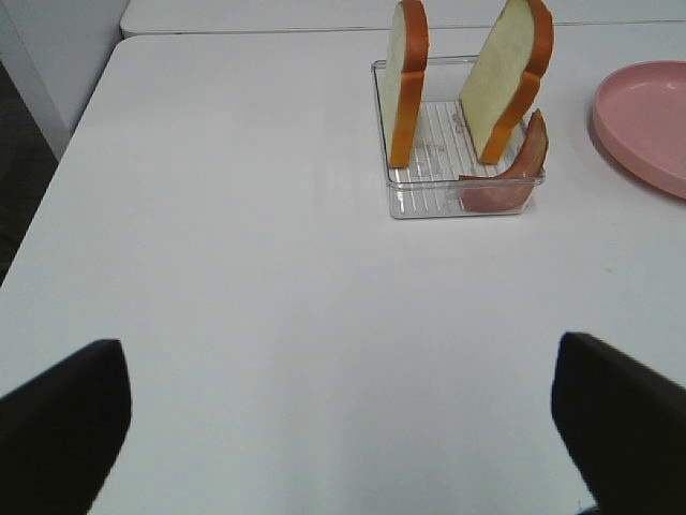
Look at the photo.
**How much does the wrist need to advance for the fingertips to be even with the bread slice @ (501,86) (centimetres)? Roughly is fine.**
41

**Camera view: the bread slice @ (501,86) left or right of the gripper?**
right

